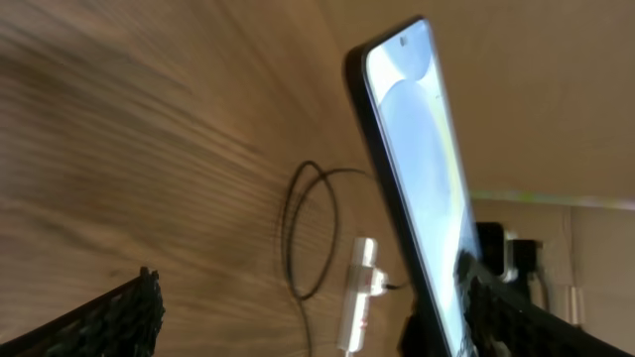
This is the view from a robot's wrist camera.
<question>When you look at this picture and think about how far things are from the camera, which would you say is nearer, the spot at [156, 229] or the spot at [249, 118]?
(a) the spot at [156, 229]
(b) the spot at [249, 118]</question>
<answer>(a) the spot at [156, 229]</answer>
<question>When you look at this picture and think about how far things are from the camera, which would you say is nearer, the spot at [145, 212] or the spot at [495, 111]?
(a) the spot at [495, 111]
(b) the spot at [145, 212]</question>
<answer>(b) the spot at [145, 212]</answer>
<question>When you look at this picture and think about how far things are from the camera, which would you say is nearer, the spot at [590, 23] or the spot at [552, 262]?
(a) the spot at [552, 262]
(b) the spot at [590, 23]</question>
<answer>(b) the spot at [590, 23]</answer>
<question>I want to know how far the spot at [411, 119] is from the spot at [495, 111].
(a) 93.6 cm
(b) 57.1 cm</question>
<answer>(b) 57.1 cm</answer>
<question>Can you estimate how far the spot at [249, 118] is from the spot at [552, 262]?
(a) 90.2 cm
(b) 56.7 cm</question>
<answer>(a) 90.2 cm</answer>
